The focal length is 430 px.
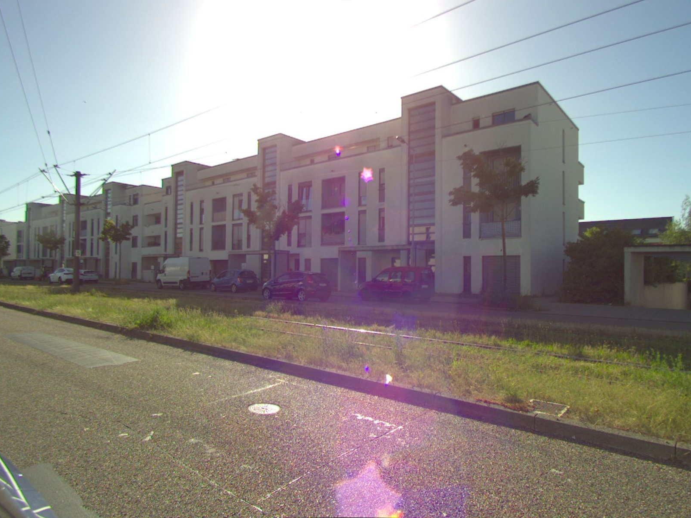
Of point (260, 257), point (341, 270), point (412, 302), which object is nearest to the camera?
point (412, 302)

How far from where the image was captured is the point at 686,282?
98.4 feet

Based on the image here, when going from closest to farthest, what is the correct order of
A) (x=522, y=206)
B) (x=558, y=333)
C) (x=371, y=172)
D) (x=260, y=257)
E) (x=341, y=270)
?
(x=558, y=333), (x=522, y=206), (x=341, y=270), (x=371, y=172), (x=260, y=257)

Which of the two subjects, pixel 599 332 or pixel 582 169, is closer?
pixel 599 332

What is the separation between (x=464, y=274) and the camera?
26.5 metres

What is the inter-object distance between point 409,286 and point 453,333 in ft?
32.4

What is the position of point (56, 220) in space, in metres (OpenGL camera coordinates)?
(-47.81, 6.22, -71.60)

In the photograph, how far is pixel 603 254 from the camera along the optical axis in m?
21.3

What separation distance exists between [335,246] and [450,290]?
1005 centimetres

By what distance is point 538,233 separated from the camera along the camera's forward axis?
25.0 m

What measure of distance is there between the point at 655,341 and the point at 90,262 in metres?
62.6

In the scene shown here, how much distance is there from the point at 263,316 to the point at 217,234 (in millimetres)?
33210

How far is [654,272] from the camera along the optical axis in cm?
2129

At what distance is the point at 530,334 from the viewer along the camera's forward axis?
1006 cm

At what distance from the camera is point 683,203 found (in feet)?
158

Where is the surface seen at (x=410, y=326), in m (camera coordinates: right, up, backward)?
(1.73, -1.75, -11.42)

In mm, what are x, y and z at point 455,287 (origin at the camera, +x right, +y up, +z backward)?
(6870, -1747, -26781)

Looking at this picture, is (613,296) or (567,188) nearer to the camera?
(613,296)

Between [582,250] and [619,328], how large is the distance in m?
12.2

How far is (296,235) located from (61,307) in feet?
77.6

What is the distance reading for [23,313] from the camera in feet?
45.5

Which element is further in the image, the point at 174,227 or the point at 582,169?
the point at 174,227

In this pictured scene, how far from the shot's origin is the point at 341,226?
35.2 m
